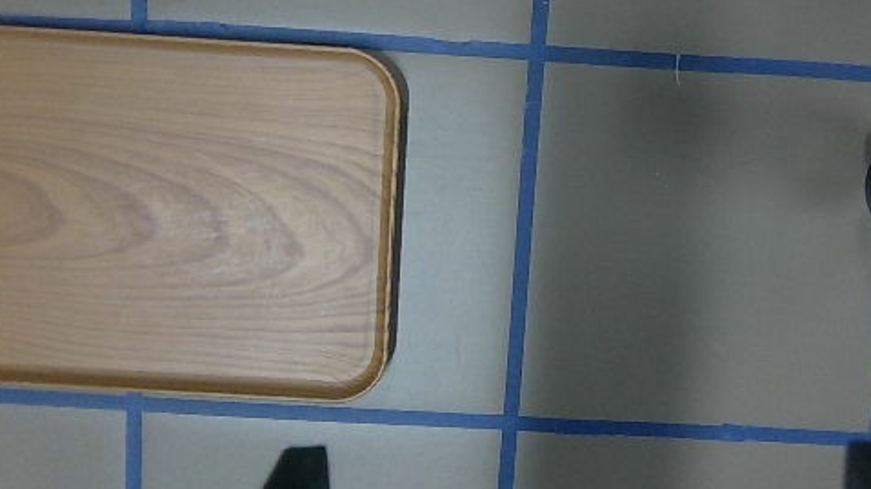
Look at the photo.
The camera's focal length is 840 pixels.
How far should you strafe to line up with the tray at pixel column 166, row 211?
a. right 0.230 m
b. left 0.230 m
b. left 0.230 m

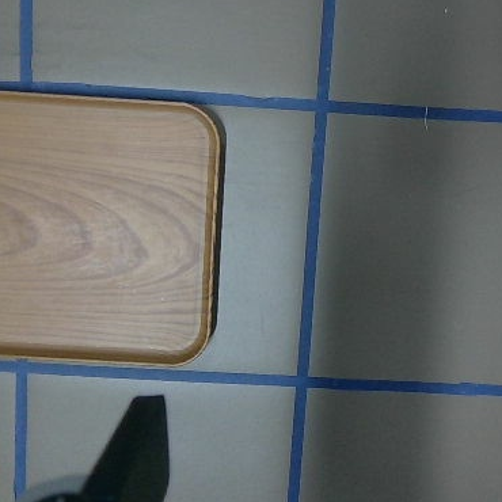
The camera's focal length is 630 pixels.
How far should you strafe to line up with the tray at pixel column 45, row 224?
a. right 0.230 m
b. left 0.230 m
b. left 0.230 m

